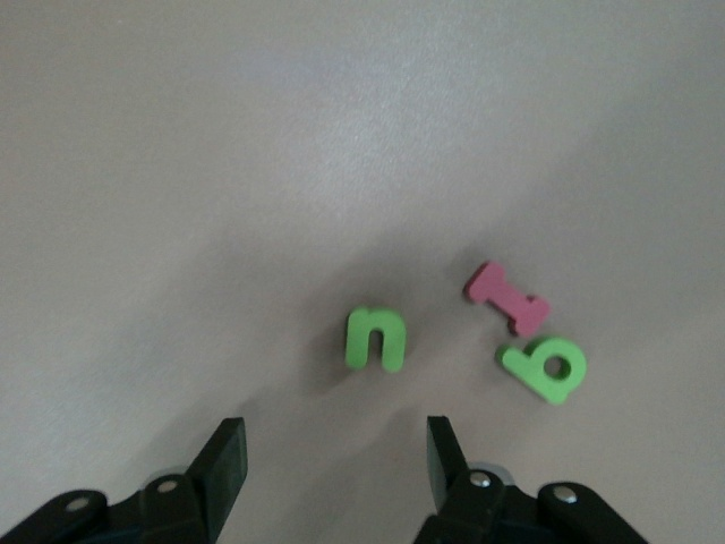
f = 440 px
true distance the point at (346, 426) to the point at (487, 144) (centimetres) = 13
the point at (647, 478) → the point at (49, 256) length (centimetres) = 27
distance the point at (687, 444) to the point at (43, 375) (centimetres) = 27
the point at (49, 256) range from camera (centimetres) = 17
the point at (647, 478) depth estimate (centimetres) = 19
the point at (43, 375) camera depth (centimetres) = 18
